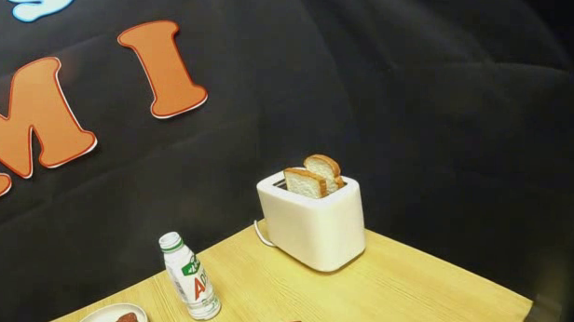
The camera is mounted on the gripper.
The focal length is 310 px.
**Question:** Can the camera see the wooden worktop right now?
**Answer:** yes

